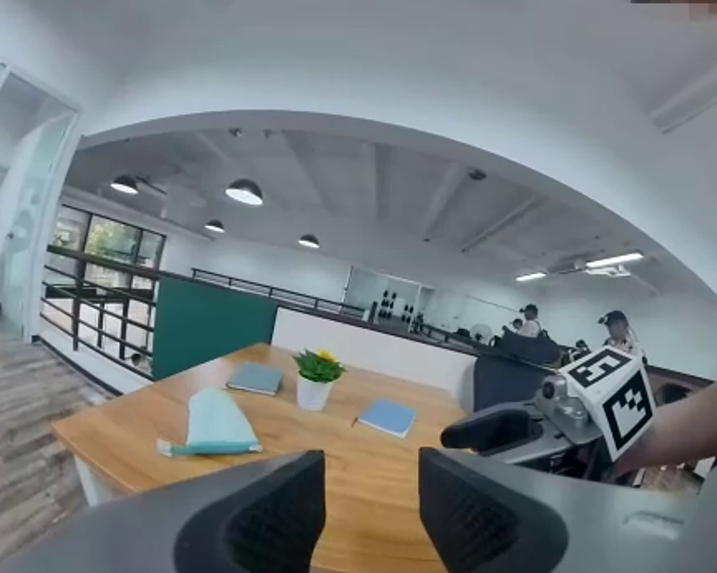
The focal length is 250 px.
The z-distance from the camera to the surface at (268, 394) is 68 cm.
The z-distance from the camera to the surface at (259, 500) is 6 cm.
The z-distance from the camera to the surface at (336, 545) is 24 cm.
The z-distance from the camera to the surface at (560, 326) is 445 cm.
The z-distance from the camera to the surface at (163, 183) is 396 cm.
